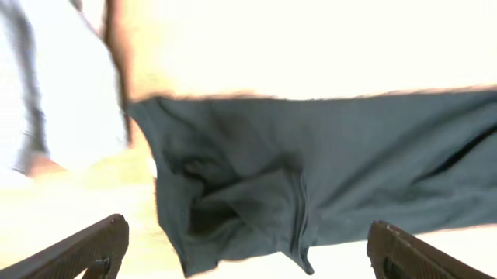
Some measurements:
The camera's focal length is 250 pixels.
### I want to know the distance between the gripper fingertips and the black cloth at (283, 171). I need it in mm. Just the number.
245

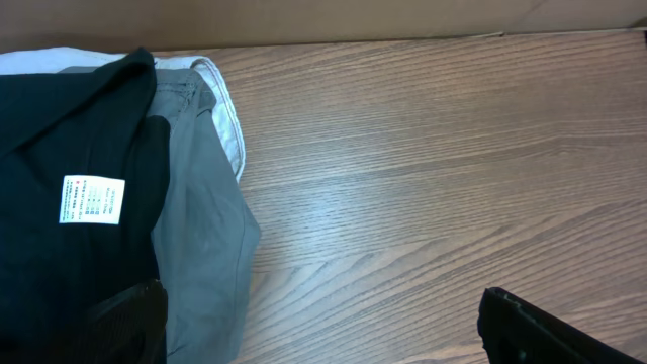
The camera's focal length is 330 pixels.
### I want to know the distance between the gripper fingertips and the fabric at (45, 61). I need it in mm. Just the number.
324

